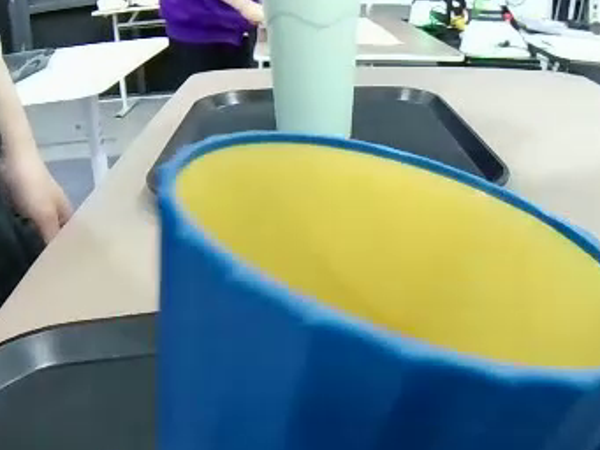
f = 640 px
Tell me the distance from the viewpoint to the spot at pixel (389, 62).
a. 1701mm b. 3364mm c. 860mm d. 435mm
a.

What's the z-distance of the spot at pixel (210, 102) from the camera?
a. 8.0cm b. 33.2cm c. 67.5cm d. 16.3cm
c.

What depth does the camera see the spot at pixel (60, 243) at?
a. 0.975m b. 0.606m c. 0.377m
c.

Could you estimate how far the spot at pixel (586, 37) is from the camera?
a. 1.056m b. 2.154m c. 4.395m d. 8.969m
b.

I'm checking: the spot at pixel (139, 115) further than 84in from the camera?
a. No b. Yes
b.

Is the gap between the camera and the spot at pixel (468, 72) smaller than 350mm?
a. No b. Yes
a.

